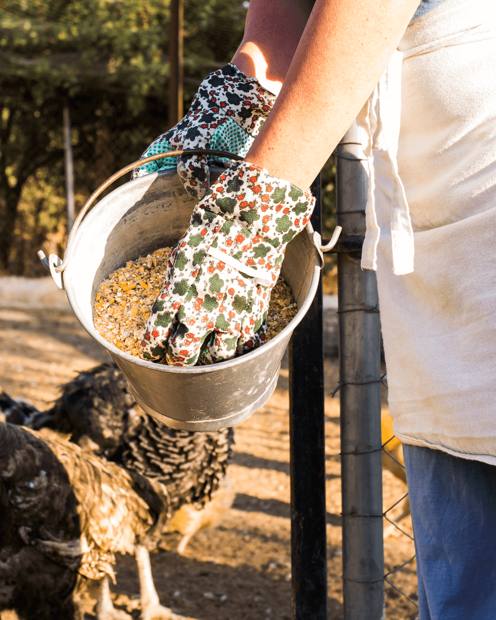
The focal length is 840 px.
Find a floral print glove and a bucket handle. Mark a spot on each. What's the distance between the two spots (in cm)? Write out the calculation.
Floral print glove: pixel (225, 269), depth ≈ 84.3 cm
Bucket handle: pixel (63, 265), depth ≈ 86.3 cm
Offset in the image plane ≈ 16.8 cm
Depth offset = 86.3 - 84.3 = 2.0 cm
Total distance = sqrt(offset in the image plane^2 + depth offset^2) = sqrt(16.8^2 + 2.0^2) = 16.9 cm
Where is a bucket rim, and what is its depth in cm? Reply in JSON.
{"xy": [222, 363], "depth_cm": 83.0}
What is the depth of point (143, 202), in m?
1.005
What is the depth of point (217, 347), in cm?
86.1
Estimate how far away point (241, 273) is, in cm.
85.2
